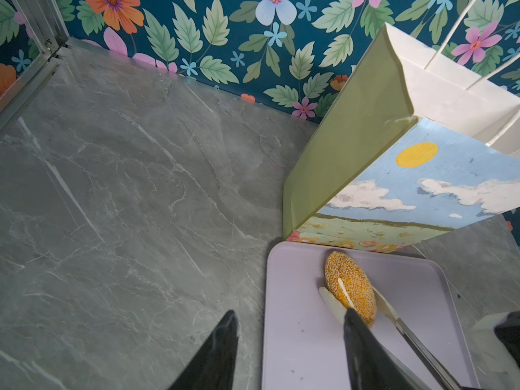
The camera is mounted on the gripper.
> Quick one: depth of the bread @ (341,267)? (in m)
0.332 m.
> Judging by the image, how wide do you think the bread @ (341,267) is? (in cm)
5.5 cm
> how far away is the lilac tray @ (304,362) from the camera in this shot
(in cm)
Its depth is about 29.4 cm.
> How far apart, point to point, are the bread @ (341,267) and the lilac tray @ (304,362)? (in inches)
I'd say 5.1 in.
